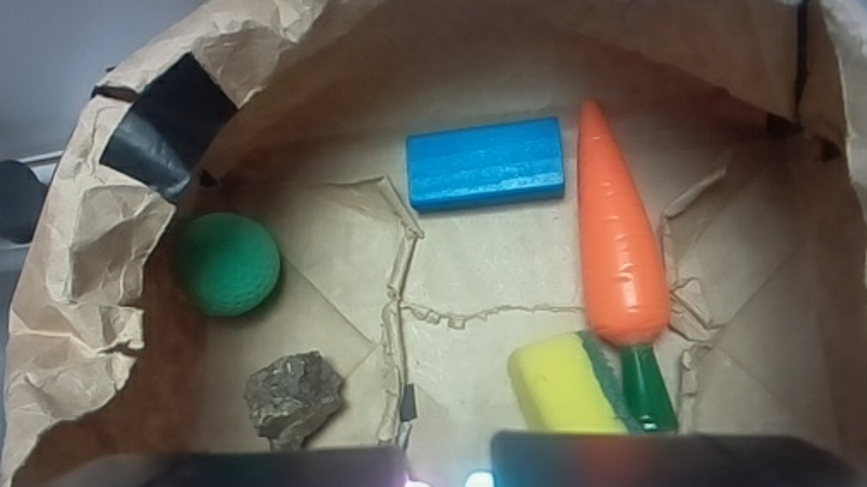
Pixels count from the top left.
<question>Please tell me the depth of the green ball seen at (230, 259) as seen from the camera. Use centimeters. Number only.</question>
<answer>23.1</answer>
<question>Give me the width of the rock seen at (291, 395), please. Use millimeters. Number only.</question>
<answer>37</answer>
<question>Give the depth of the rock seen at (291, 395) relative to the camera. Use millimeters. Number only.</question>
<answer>224</answer>
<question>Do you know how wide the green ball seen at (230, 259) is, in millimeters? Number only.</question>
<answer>41</answer>
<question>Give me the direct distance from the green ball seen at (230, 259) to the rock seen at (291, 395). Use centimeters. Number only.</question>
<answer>6.1</answer>
